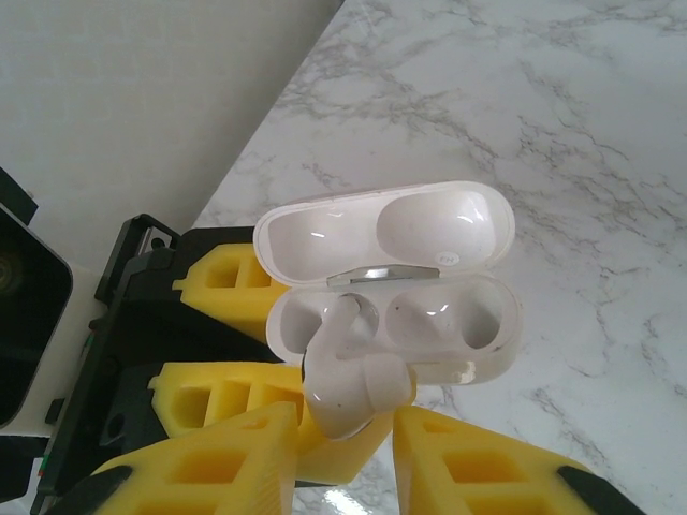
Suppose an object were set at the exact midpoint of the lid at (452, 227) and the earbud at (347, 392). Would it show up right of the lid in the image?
No

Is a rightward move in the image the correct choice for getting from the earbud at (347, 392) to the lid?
Yes

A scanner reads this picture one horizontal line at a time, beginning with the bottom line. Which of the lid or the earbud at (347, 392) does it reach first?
The earbud

